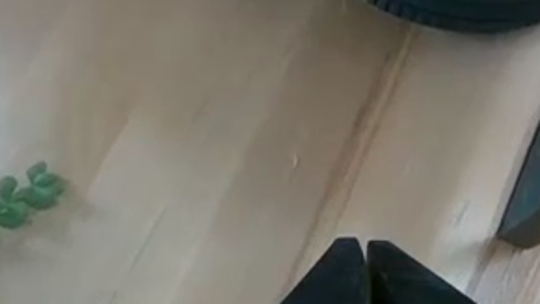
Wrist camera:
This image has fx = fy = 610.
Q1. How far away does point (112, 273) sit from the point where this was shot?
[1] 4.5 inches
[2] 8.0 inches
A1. [2] 8.0 inches

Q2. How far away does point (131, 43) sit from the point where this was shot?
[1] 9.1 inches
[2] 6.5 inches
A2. [1] 9.1 inches

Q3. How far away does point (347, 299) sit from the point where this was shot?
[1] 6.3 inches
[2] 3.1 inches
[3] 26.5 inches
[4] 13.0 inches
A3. [2] 3.1 inches

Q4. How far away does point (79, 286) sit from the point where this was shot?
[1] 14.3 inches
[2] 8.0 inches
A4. [2] 8.0 inches

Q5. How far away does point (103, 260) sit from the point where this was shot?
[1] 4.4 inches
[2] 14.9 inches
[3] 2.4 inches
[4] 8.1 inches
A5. [4] 8.1 inches

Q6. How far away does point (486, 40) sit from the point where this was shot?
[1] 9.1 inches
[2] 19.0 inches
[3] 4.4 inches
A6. [1] 9.1 inches

